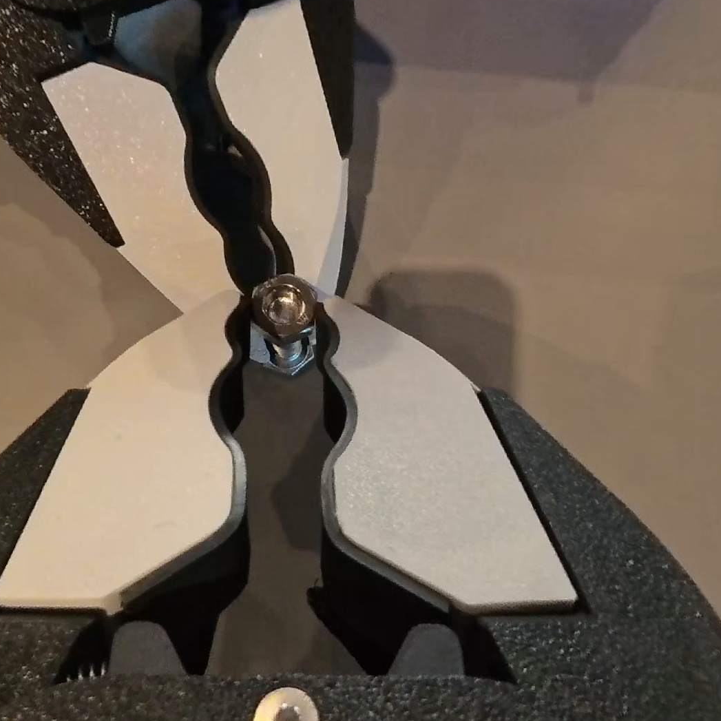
nearest pick (the point at 69,266, the point at 73,593) ... the point at 73,593
the point at 433,220 distance to camera ... 0.20 m
range to the point at 113,7 ... 0.12 m
distance the point at 73,593 to the point at 113,7 ... 0.12 m
nearer item, the point at 565,80 vs the point at 171,158 ... the point at 171,158
the point at 269,290 depth (from camera) ... 0.14 m
